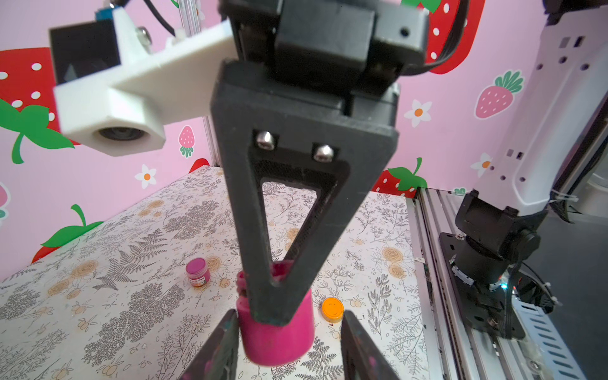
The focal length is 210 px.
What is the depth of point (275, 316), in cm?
7.7
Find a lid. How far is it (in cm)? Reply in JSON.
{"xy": [332, 309], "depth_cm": 30.8}
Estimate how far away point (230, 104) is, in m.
0.06
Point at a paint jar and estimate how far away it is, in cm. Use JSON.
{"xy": [197, 271], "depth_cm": 34.4}
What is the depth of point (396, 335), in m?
0.29
